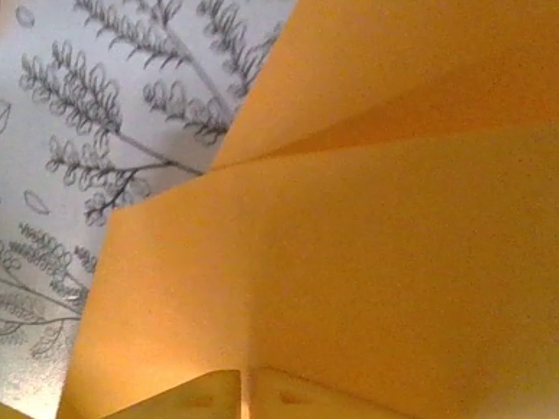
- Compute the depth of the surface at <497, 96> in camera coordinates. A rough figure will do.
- About 7 cm
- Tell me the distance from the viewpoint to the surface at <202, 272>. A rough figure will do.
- About 9 cm
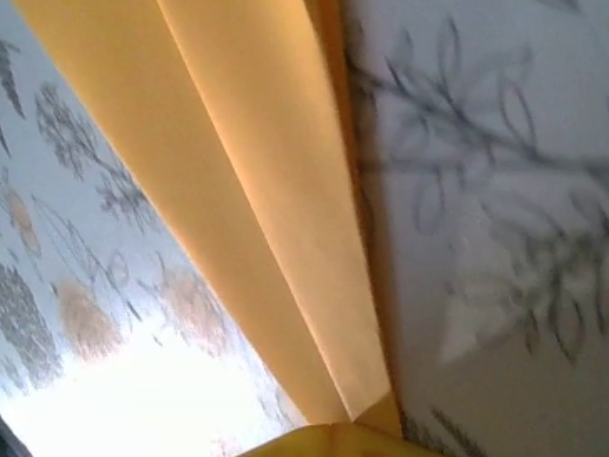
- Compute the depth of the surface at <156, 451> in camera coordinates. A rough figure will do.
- About 16 cm
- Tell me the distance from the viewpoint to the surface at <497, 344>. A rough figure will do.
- About 7 cm
